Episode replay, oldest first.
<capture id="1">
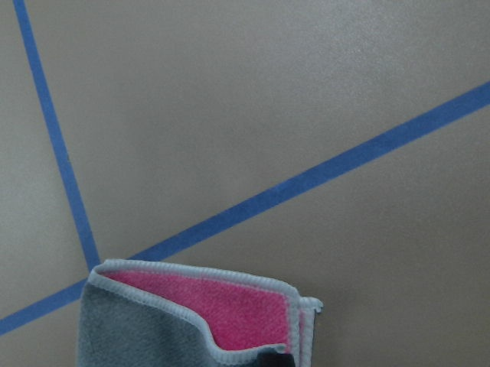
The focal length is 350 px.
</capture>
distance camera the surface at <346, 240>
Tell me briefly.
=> Depth: 17.6 cm.
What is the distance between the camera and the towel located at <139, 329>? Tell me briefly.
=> 18.6 cm.
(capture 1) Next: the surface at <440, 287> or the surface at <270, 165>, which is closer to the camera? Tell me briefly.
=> Pretty sure it's the surface at <440, 287>.
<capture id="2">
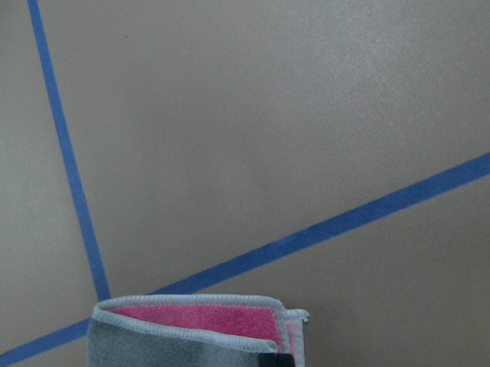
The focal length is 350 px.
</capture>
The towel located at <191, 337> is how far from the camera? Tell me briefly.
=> Its depth is about 18.6 cm.
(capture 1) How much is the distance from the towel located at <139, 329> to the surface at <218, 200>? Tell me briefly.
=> Just about 8.0 cm.
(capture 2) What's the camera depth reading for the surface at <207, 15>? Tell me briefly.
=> 24.8 cm, roughly.
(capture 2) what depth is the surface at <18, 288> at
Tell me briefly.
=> About 25.9 cm from the camera.
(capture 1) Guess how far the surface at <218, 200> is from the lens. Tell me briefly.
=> 20.2 cm.
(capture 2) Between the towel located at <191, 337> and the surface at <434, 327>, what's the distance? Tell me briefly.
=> Just about 12.3 cm.
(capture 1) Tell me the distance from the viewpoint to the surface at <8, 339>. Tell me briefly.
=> Its depth is about 23.6 cm.
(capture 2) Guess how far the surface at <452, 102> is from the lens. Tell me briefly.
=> The depth is 18.8 cm.
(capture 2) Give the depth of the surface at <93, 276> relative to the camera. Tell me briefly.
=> Close to 24.0 cm.
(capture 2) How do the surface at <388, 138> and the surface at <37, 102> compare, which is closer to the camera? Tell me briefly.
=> Pretty sure it's the surface at <388, 138>.
